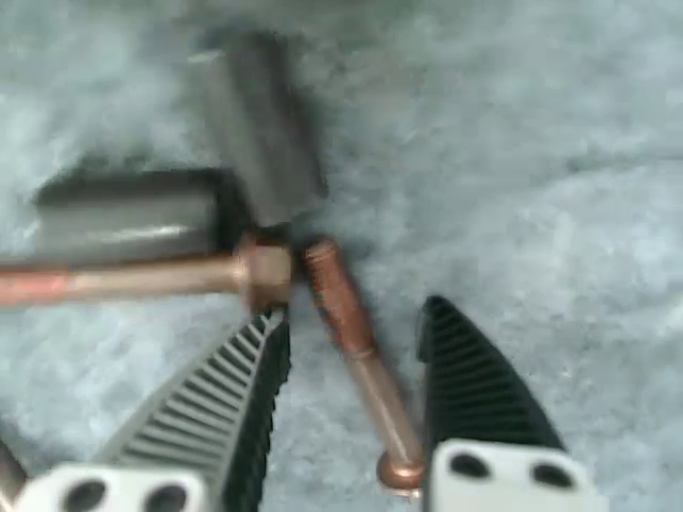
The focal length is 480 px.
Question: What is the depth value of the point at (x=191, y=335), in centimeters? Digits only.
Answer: 12.0

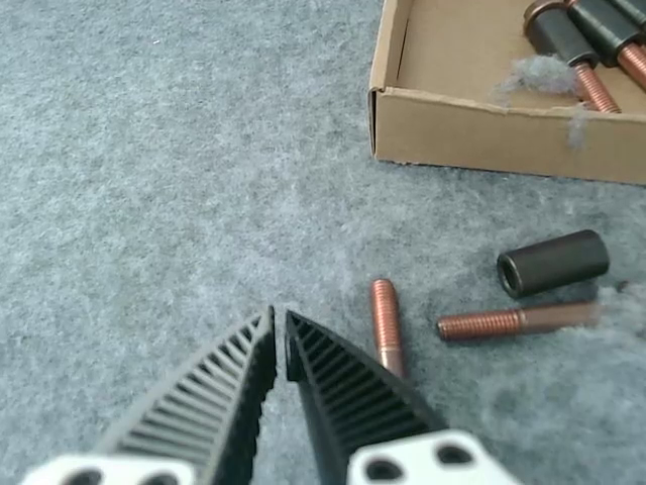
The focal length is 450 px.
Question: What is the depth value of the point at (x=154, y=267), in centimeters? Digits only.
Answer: 19.8

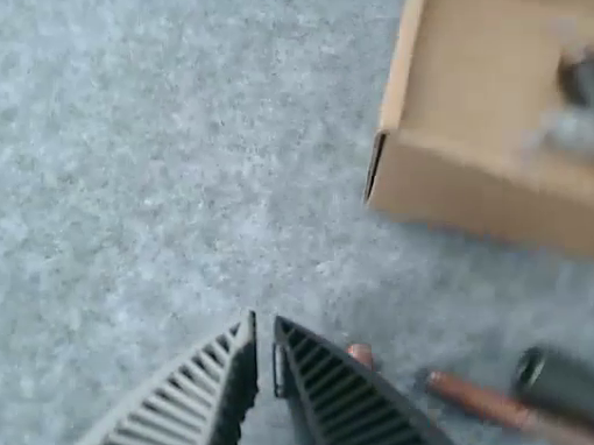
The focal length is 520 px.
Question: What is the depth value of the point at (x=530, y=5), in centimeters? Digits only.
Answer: 25.2

